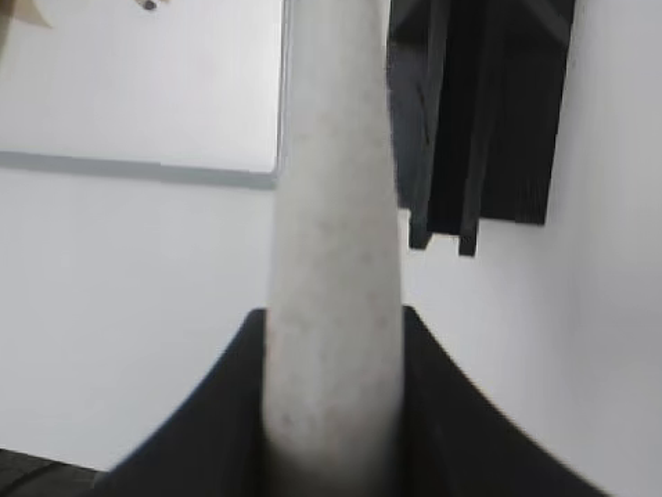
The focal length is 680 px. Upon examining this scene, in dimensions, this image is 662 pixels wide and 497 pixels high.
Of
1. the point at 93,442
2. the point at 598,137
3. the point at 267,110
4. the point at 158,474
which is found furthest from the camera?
the point at 93,442

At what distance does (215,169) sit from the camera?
0.325 meters

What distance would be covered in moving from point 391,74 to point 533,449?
0.245 meters

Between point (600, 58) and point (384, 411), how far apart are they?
24.2 centimetres

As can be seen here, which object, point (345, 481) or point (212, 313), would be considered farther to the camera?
point (212, 313)

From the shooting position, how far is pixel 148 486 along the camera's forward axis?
0.231 ft

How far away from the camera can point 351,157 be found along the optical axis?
0.323ft

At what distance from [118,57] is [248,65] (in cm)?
6.5

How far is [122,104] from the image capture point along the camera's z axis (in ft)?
1.077

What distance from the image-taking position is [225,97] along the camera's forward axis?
31.6 cm

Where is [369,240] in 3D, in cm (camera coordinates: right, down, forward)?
(0.5, -0.1, 9.5)

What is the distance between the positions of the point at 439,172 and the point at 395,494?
0.116 metres

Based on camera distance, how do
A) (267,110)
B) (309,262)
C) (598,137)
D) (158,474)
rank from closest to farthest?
(158,474)
(309,262)
(598,137)
(267,110)

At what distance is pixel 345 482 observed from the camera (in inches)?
3.38

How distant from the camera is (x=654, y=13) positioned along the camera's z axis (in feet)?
0.898

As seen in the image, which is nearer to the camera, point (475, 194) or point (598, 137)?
point (475, 194)

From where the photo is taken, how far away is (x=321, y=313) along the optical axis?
91 millimetres

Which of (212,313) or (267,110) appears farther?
(212,313)

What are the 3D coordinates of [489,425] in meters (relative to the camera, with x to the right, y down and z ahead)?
(0.019, 0.021, 0.082)

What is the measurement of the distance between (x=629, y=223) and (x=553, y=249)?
1.31 inches

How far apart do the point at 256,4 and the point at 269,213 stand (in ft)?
0.317

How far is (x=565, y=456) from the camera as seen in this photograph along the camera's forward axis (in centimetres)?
31.9

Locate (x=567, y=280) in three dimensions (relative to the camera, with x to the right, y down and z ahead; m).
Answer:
(0.105, 0.014, 0.303)
